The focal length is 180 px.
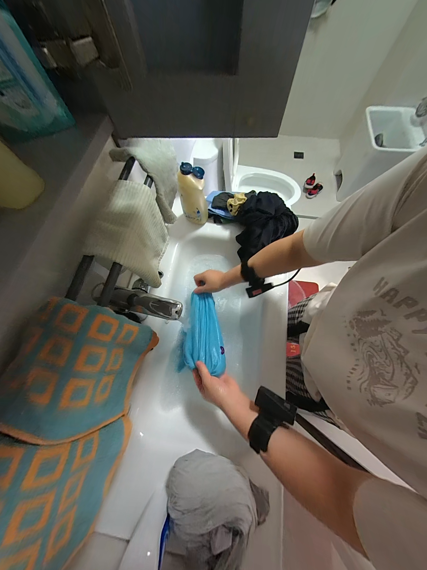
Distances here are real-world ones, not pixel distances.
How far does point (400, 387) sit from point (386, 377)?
0.016 m

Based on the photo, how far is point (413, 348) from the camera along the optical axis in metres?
0.193

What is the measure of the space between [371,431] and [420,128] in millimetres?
1659

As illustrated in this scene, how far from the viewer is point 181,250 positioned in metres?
0.617

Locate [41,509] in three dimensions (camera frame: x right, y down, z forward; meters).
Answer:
(-0.188, 0.244, 0.197)

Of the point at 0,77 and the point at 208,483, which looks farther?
the point at 208,483

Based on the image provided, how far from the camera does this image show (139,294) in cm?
34.6

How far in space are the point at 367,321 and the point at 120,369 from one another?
1.232 ft

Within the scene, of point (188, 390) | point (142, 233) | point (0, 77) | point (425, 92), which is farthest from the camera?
point (425, 92)

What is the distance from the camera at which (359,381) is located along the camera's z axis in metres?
0.231

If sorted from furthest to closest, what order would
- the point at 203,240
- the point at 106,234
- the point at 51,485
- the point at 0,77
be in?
the point at 203,240, the point at 106,234, the point at 51,485, the point at 0,77

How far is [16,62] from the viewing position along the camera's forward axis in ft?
0.561

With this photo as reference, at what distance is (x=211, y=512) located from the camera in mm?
308

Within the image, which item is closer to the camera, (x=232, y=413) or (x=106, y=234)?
(x=106, y=234)

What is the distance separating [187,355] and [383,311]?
0.416 m

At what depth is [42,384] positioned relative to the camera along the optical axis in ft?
0.718

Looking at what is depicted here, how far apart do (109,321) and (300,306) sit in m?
0.557

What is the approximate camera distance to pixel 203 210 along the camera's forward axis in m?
0.553

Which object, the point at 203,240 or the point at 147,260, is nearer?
the point at 147,260

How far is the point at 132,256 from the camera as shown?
316 millimetres

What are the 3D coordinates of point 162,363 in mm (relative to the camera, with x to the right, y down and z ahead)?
(-155, 234, 544)

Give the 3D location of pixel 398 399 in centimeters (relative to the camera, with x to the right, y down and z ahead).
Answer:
(19.1, 11.9, 18.7)
